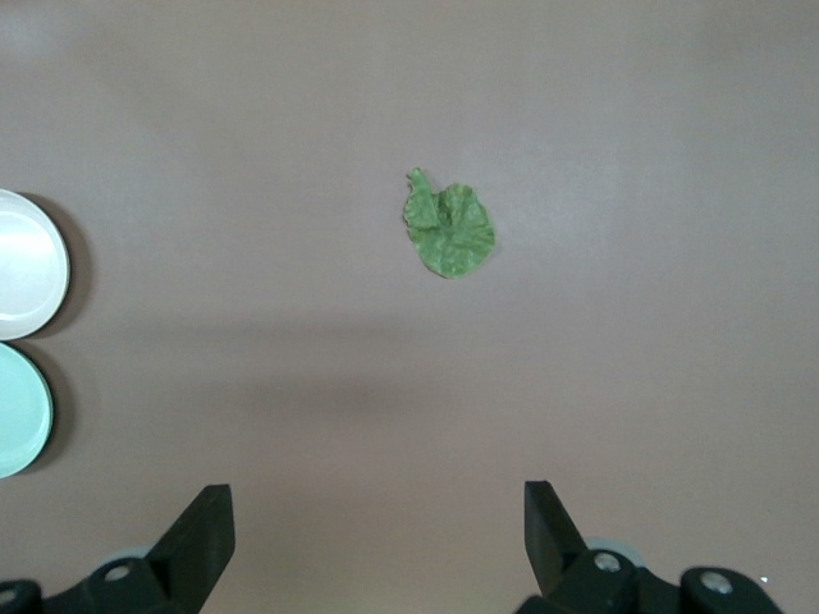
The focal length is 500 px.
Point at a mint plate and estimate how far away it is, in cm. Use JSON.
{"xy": [18, 413], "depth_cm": 66.4}
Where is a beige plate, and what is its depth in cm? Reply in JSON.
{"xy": [23, 264], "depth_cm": 64.9}
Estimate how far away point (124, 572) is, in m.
0.103
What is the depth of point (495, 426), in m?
0.651
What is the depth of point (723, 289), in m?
0.619
